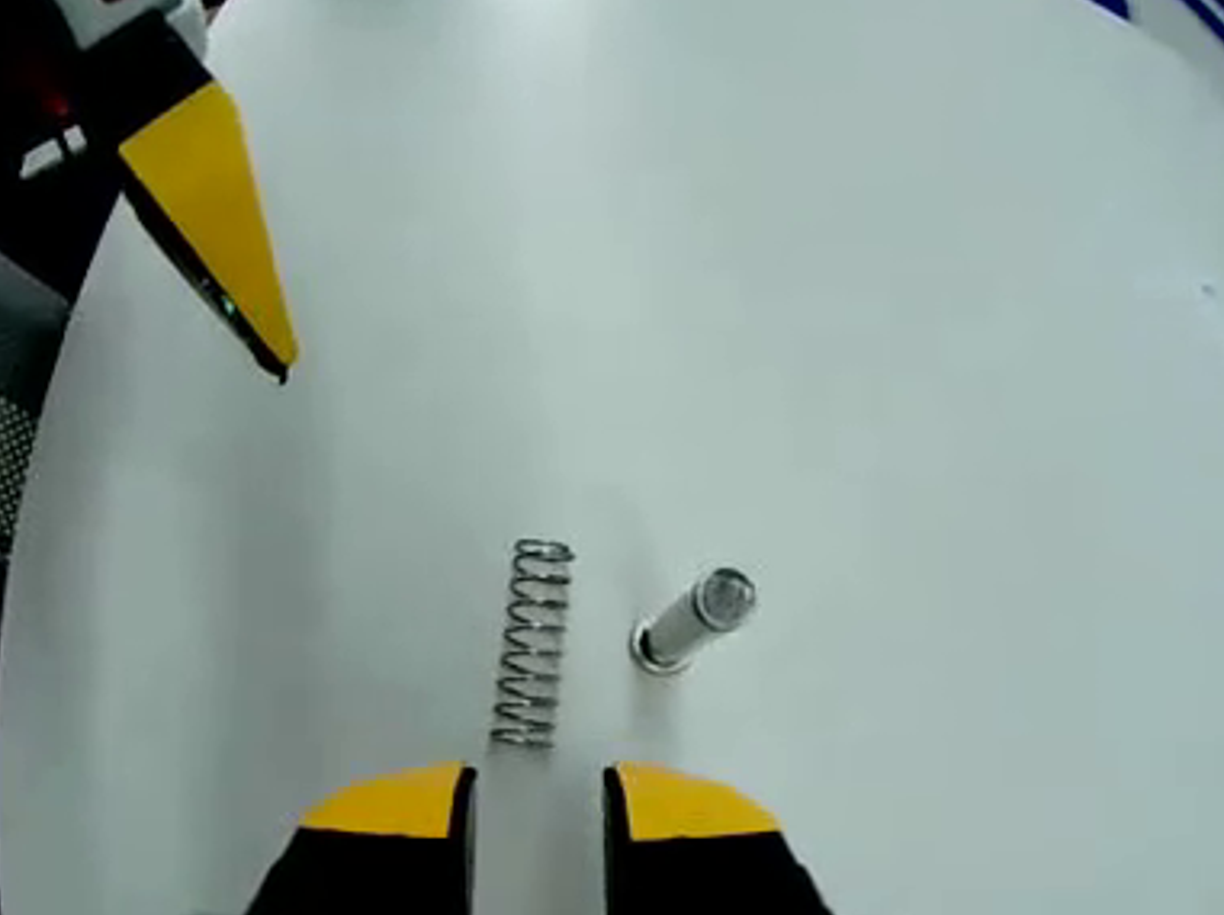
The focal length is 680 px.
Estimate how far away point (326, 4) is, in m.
0.30
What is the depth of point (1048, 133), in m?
0.29
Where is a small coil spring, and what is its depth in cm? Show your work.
Position in the image: (541, 585)
Endpoints: (520, 747), (546, 540)
Apparent span = √((546 - 520)² + (747 - 540)²) = 209 px
Physical span ≈ 5.4 cm
Distance from the camera = focal length · physical span / apparent span = 680 · 5.4 / 209 = 17.6 cm
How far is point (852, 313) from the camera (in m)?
0.22
